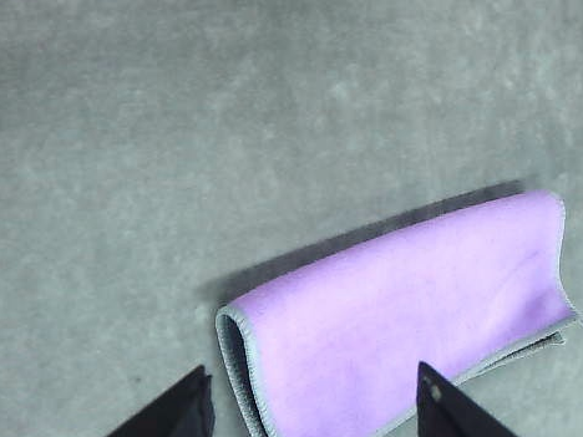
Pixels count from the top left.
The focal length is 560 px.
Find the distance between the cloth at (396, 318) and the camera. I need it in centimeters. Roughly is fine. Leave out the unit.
33
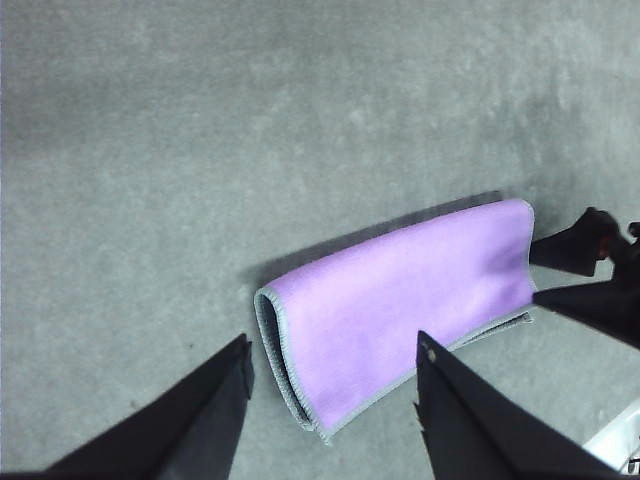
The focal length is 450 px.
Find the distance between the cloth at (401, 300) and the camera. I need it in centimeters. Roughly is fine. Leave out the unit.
34
